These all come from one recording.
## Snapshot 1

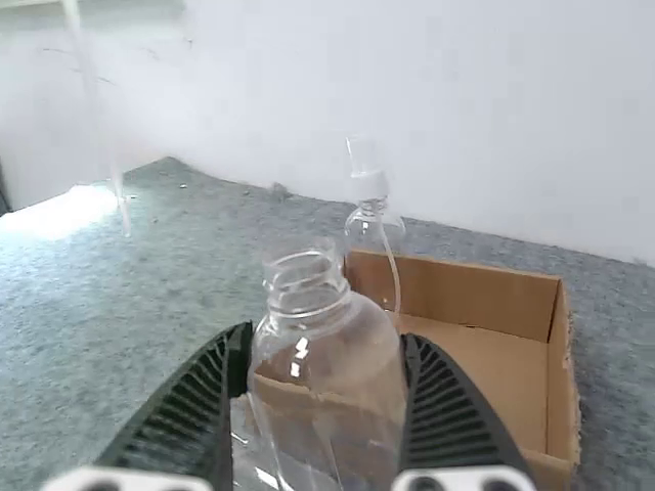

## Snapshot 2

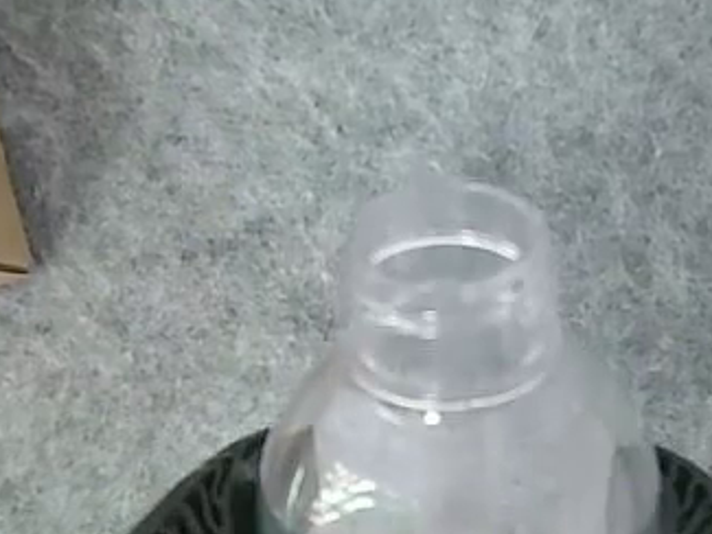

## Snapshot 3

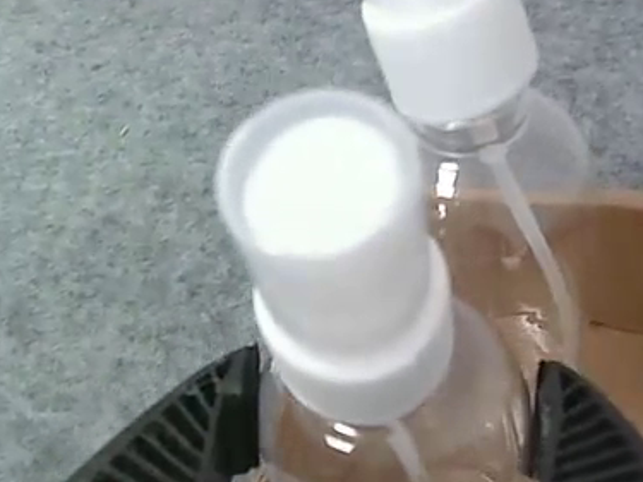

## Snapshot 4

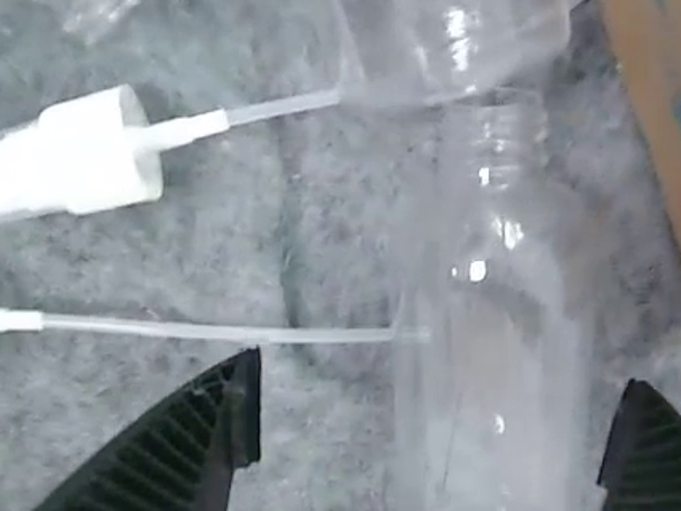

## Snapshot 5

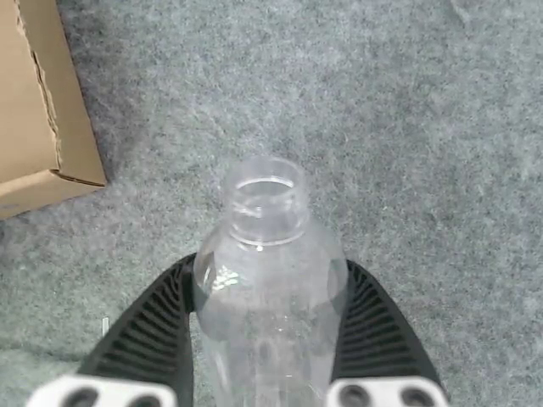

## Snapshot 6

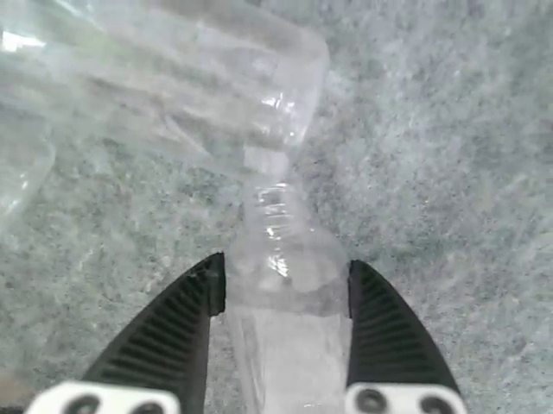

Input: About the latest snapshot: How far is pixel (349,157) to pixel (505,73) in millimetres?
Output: 57 millimetres
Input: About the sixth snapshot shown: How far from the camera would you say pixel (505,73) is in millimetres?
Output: 129 millimetres
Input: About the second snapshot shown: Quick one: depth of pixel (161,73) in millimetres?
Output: 226 millimetres
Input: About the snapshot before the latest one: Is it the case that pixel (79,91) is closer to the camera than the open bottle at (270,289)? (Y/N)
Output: N
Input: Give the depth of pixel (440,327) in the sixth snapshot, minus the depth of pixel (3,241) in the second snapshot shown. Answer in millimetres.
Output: -45 millimetres
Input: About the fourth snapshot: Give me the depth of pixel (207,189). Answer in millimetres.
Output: 159 millimetres
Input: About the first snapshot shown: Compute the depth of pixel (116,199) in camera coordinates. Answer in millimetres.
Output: 589 millimetres
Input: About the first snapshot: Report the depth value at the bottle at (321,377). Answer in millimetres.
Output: 111 millimetres
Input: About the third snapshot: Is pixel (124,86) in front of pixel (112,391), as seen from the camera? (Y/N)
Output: N
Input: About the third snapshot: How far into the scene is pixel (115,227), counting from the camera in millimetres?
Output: 264 millimetres
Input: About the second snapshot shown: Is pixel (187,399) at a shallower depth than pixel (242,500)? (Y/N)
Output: N
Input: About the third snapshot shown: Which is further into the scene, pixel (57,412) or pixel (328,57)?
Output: pixel (328,57)
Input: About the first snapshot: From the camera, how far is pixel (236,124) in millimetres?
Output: 593 millimetres
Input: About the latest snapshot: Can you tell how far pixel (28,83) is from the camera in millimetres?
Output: 119 millimetres
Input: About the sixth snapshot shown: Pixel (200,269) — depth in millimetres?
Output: 122 millimetres
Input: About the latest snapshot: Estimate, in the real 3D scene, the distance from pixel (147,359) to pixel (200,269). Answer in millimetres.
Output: 39 millimetres
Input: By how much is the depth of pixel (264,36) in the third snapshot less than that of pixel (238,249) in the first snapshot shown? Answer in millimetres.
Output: 157 millimetres
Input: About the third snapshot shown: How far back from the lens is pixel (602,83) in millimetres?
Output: 256 millimetres
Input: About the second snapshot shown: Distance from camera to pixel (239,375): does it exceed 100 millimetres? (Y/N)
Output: Y
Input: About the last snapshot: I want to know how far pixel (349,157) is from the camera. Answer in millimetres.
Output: 136 millimetres
